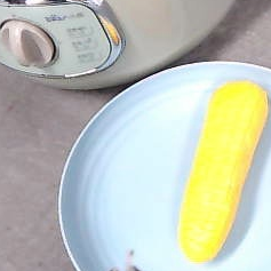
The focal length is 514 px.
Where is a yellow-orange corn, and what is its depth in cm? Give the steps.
Position in the image: (222, 168)
Opposite edges: (188, 260), (247, 82)
Size in pixels = sqrt((247 - 188)^2 + (260 - 82)^2) = 188 px
True size ≈ 12.8 cm
Distance = focal length * true size / size in pixels = 514 * 12.8 / 188 = 35.0 cm
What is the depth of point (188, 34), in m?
0.382
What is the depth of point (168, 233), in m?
0.350
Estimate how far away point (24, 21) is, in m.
0.349
